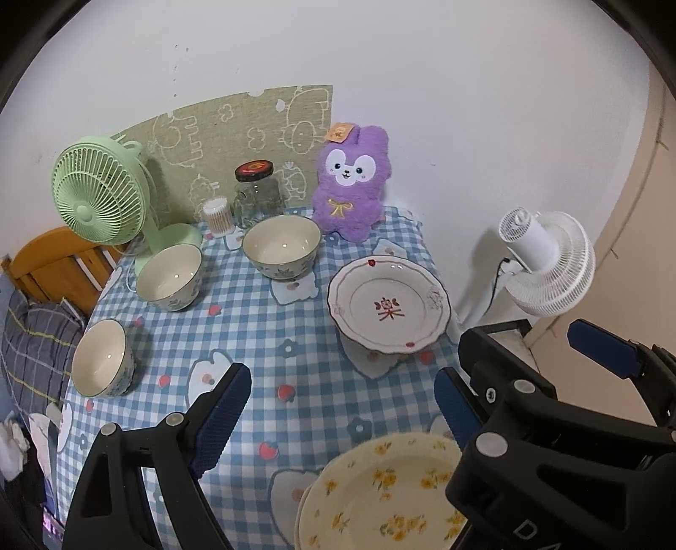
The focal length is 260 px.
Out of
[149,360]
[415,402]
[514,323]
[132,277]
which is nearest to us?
[415,402]

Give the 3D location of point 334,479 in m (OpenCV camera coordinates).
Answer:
(-0.006, 0.176, 0.204)

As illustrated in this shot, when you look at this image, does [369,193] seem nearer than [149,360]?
No

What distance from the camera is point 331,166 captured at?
420mm

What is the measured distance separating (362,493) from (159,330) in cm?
38.0

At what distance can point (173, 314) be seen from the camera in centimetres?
37.4

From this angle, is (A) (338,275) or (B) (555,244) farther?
(B) (555,244)

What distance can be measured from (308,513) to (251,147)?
576 mm

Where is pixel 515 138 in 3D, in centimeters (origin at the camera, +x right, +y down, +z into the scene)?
(41.6, -37.4, 43.0)

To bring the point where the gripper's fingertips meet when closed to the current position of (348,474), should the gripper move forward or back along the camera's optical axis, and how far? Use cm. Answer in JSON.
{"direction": "forward", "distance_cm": 7.7}

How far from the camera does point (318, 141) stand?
1.456ft

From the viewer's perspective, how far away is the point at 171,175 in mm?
435

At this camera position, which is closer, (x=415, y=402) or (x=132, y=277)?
(x=415, y=402)

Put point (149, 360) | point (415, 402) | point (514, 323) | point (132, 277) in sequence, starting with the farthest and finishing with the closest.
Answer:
point (514, 323) > point (132, 277) > point (149, 360) > point (415, 402)

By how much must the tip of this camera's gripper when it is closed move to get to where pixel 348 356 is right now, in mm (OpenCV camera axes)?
(10, 46, 207)

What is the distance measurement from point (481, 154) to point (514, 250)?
0.235 metres

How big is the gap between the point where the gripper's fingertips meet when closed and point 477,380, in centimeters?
7.1

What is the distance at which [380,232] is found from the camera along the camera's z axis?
20.05 inches

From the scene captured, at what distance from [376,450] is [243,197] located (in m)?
0.437

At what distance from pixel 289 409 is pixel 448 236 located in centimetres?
60.2

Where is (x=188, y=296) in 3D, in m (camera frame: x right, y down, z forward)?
(-0.229, 0.002, 0.343)

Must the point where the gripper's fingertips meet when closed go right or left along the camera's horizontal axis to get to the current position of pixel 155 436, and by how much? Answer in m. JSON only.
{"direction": "left", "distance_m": 0.060}

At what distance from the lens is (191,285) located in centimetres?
33.5

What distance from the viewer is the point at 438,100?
1.246 ft

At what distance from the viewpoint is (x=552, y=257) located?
45.9cm

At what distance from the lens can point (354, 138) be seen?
407mm

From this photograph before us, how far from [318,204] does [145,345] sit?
393mm
